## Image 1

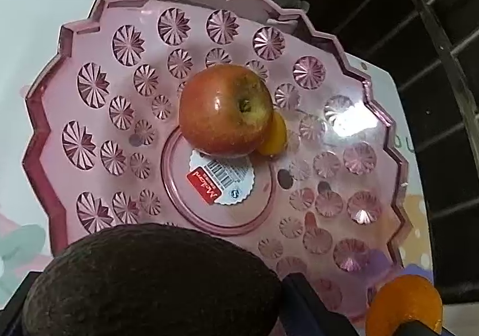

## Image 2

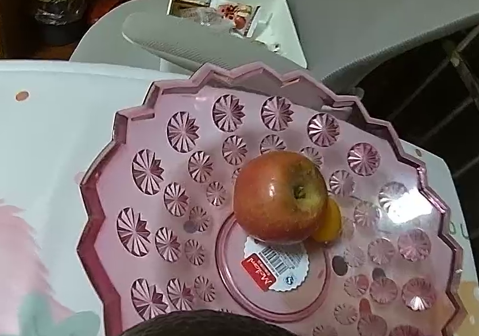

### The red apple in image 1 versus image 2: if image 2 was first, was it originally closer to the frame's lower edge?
yes

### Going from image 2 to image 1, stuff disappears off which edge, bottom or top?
top

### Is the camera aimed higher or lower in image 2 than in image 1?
higher

